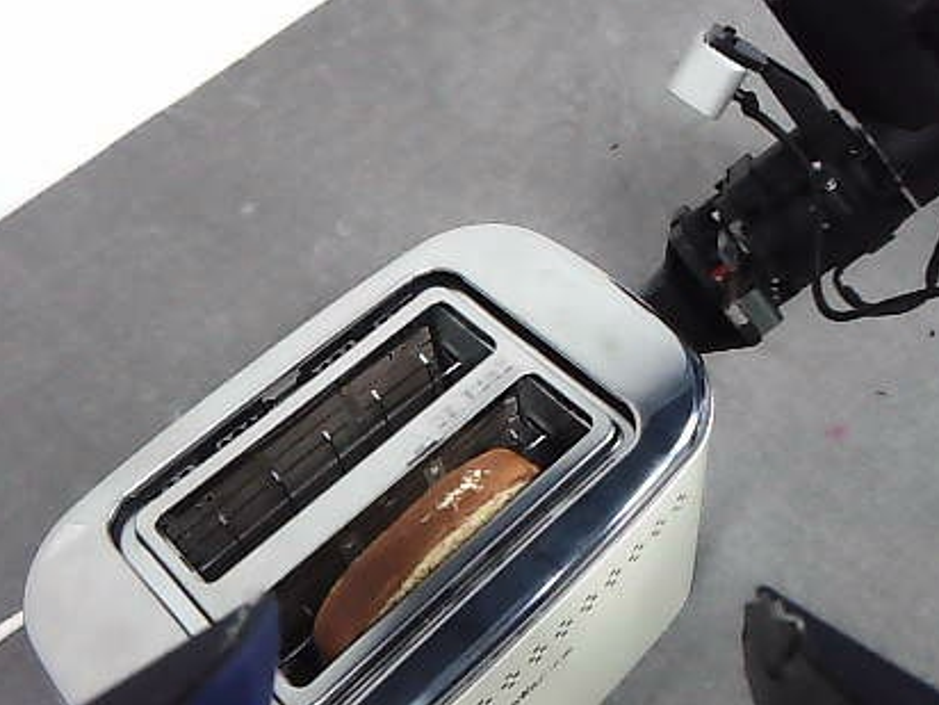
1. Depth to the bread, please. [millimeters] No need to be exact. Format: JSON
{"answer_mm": 373}
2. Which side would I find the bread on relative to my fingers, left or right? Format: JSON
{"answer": "left"}
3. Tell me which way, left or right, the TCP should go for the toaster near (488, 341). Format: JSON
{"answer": "left"}
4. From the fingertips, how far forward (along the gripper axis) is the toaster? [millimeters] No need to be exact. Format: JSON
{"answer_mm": 280}
